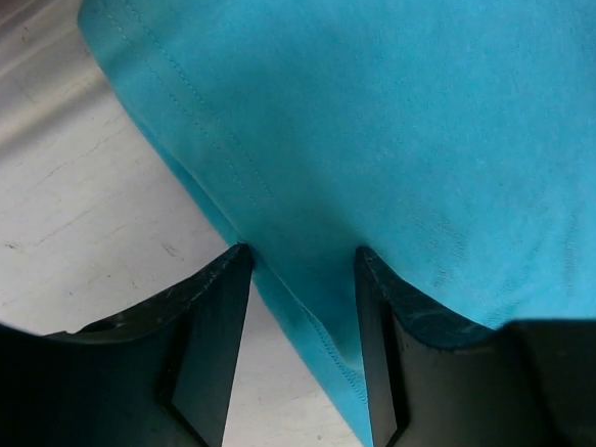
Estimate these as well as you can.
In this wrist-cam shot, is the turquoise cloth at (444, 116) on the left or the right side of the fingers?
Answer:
right
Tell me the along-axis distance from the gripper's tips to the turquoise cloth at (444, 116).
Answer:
0.025 metres
